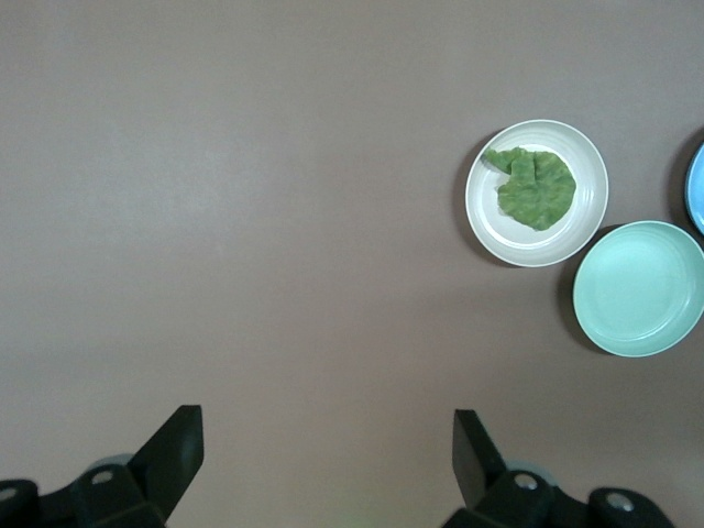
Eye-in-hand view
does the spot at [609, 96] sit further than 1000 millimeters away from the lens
No
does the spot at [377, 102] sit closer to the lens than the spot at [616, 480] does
Yes
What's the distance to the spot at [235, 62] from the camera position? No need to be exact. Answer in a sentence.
The depth of the spot at [235, 62] is 562 millimeters.
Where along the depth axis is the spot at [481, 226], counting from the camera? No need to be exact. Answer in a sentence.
The spot at [481, 226] appears at a camera distance of 593 millimeters.
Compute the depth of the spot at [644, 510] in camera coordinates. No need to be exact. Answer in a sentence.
The z-distance from the camera to the spot at [644, 510] is 93 millimeters.
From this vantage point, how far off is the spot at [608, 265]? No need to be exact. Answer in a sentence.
Measured from the camera, the spot at [608, 265] is 614 millimeters away.
